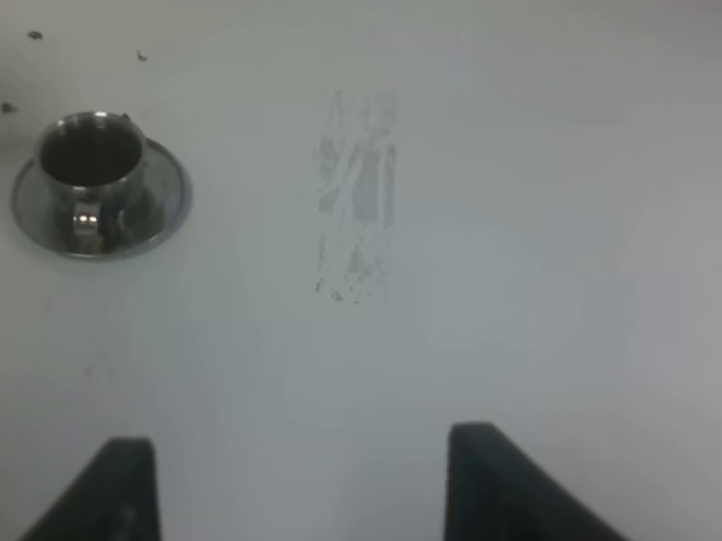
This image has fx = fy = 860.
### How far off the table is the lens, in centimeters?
34.7

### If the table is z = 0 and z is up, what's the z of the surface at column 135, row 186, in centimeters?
3.1

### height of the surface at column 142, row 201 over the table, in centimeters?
1.7

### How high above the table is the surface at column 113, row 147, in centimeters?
3.2

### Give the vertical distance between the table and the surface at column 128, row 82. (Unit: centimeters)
0.0

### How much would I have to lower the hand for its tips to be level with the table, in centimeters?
23.5

